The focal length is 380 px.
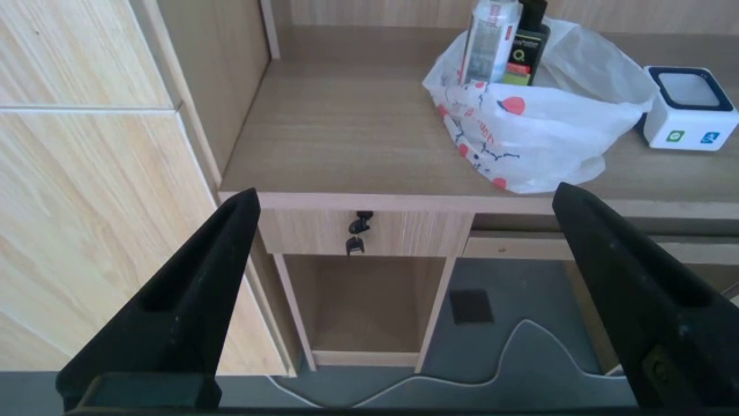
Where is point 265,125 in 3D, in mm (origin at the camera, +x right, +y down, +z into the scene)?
(-150, -128, 542)

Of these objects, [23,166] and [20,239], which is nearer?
[23,166]

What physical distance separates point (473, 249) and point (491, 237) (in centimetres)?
3.3

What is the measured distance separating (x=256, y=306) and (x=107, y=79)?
44.0cm

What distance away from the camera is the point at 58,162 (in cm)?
43.1

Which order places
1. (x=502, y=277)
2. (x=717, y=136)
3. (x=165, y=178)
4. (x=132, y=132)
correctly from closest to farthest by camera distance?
(x=132, y=132)
(x=165, y=178)
(x=717, y=136)
(x=502, y=277)

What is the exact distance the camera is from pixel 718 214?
1.553ft

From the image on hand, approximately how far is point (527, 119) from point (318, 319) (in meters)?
0.73

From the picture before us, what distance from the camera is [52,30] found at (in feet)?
1.06

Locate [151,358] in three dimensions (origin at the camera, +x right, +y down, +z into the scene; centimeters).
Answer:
(-4.0, 2.7, 7.0)

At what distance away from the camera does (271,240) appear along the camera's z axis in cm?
55.5

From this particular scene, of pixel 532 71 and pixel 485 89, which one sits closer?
pixel 485 89

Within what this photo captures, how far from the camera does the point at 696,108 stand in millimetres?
492

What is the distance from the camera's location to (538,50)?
1.792 feet

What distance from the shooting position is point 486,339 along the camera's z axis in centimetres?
107.4

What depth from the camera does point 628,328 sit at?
0.09 m

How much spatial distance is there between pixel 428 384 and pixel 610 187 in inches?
28.67

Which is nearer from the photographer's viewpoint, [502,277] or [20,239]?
[20,239]

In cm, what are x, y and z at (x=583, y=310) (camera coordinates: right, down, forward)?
(61.9, 27.4, 109.8)

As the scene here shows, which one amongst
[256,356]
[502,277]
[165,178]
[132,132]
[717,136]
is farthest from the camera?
[502,277]

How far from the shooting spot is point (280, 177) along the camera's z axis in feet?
1.55

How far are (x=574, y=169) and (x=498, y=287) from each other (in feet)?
2.60

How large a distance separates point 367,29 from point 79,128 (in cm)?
53.4
